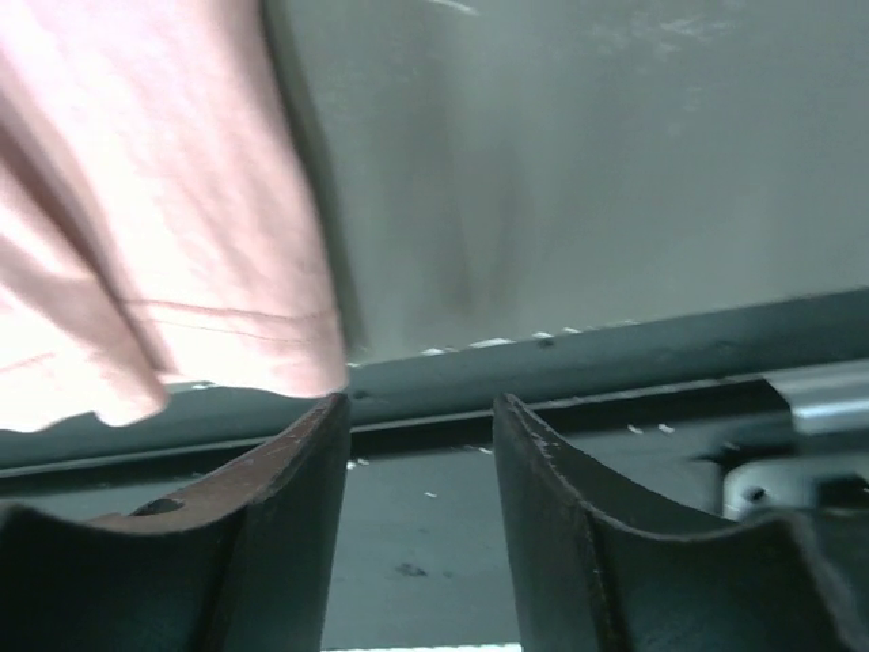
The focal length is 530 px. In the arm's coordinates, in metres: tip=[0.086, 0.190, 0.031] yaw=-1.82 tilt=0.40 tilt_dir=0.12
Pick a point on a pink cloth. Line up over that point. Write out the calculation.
Pink cloth: at (164, 257)
Spot straight below the gripper: (433, 357)
Error right in the picture ≈ -0.078 m
Error up in the picture ≈ 0.033 m
Picture right, in the arm's axes = (cos(yaw), sin(yaw)) = (cos(-1.82), sin(-1.82)) = (-0.247, -0.969)
Picture up, in the arm's axes = (-sin(yaw), cos(yaw)) = (0.969, -0.247)
Move = error right * picture right + error up * picture up = -0.078 * (-0.247, -0.969) + 0.033 * (0.969, -0.247) = (0.051, 0.067) m
New position = tip + move = (0.086, 0.190) + (0.051, 0.067) = (0.137, 0.257) m
Length of the move = sqrt(0.051^2 + 0.067^2) = 0.084 m
Already lined up (within 0.02 m)? 0.084 >= 0.02, so no
